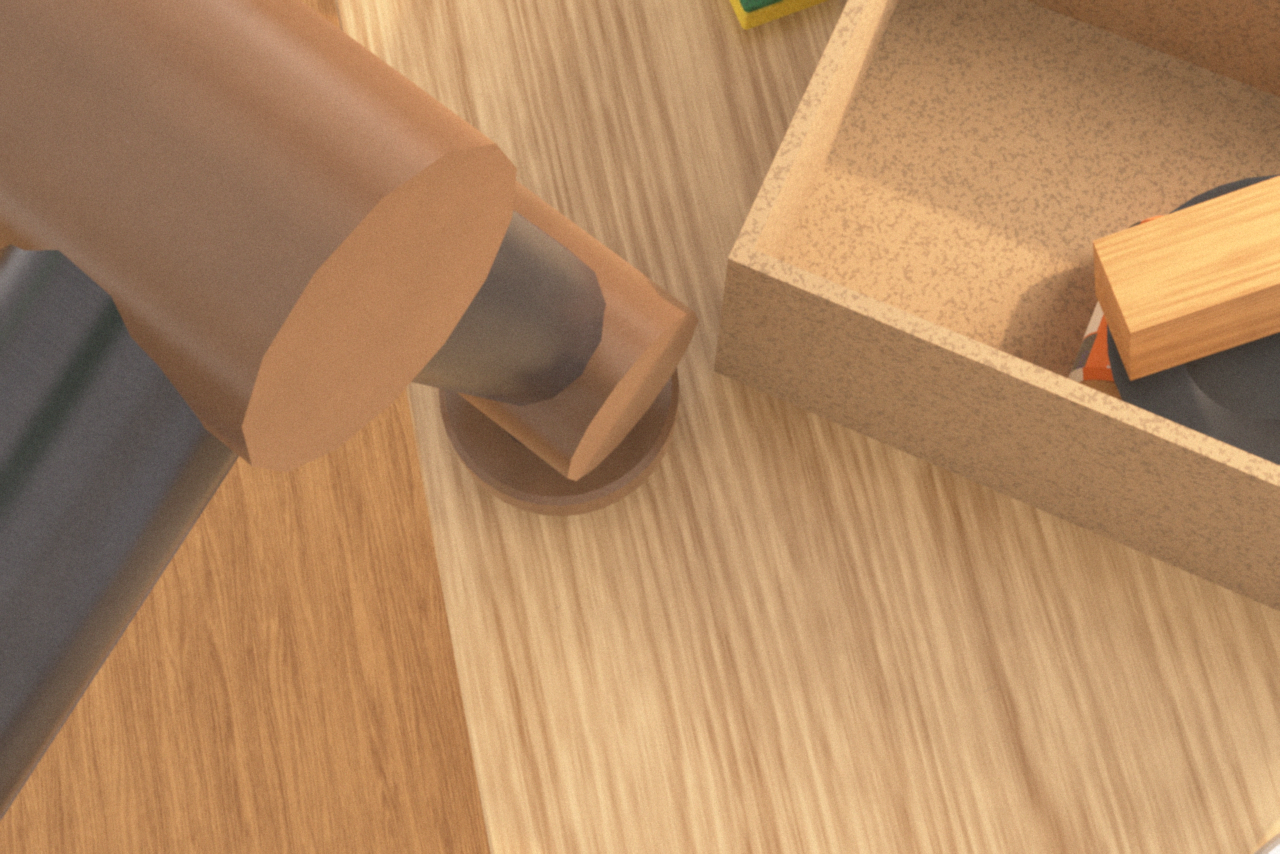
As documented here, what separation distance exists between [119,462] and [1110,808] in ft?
1.908

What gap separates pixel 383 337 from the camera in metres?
0.363

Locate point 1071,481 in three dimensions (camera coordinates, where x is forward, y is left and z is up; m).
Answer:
(0.725, -0.218, -0.028)

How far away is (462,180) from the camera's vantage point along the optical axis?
341 millimetres

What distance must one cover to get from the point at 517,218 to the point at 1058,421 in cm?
28.3

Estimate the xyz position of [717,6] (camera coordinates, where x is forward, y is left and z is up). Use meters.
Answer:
(0.873, -0.047, 0.256)

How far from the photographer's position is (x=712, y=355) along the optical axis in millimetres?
815

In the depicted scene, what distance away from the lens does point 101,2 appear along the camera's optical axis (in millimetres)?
324

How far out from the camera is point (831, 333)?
2.228 feet

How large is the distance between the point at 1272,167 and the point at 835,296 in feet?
1.164

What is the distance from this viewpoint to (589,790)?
0.753 meters

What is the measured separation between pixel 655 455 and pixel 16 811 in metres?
0.977

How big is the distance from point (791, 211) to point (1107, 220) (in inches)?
8.00

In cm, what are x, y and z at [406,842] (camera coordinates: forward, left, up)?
(141.0, 22.9, -40.8)

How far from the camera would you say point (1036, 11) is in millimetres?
866

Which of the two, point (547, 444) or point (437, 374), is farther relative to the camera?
point (547, 444)

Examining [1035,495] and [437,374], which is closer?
[437,374]

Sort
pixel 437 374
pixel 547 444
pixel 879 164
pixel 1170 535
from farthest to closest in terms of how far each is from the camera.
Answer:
1. pixel 879 164
2. pixel 1170 535
3. pixel 547 444
4. pixel 437 374

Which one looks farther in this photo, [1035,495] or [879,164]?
[879,164]

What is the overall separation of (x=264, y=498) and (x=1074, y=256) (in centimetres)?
95.0

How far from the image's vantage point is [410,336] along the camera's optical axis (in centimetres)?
37.9

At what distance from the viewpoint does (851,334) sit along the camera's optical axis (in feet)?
2.195

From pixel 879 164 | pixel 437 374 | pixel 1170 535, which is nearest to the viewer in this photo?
pixel 437 374
